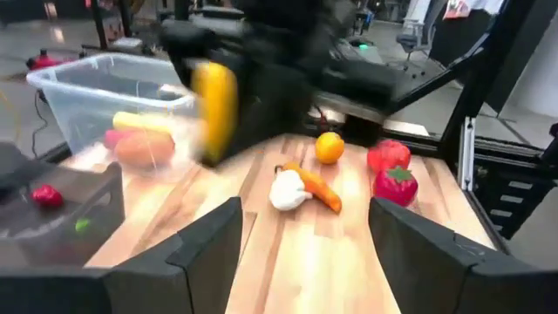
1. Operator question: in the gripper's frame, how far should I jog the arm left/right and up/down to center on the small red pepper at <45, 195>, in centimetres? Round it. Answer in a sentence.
The alignment correction needed for the small red pepper at <45, 195> in the end effector's frame is 33cm left and 12cm down.
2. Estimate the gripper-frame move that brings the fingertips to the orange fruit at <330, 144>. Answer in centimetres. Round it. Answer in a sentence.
In the gripper frame, the offset from the fingertips to the orange fruit at <330, 144> is 8cm right, 10cm down and 43cm forward.
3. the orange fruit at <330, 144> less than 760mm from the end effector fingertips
Yes
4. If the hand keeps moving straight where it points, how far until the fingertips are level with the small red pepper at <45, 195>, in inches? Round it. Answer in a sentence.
The approach depth from the fingertips to the small red pepper at <45, 195> is about 10in.
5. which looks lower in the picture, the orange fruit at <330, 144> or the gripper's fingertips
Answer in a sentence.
In the picture, the gripper's fingertips appear lower than the orange fruit at <330, 144>.
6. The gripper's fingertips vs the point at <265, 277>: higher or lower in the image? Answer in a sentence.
In the image, the gripper's fingertips appear higher than the point at <265, 277>.
